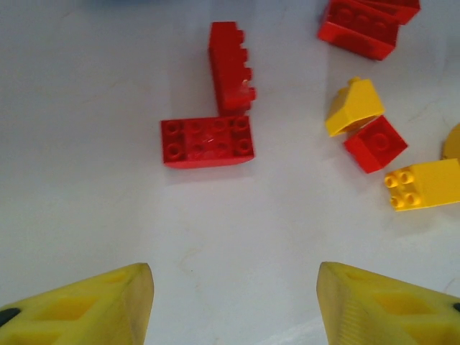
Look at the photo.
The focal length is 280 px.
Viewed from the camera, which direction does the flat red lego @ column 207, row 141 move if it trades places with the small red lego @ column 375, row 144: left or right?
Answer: right
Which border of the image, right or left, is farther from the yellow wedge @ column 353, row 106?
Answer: left
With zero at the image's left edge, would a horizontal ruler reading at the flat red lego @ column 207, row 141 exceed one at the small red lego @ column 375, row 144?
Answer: no
